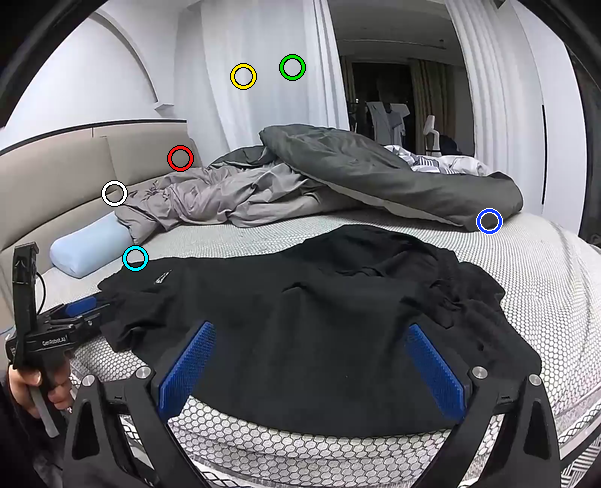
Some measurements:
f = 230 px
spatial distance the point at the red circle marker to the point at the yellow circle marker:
981 mm
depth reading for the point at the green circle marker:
1550 mm
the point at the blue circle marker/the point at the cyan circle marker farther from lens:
The point at the cyan circle marker
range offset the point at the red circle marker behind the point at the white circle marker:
759 mm
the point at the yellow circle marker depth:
1628 mm
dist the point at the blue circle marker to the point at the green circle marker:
1978 mm
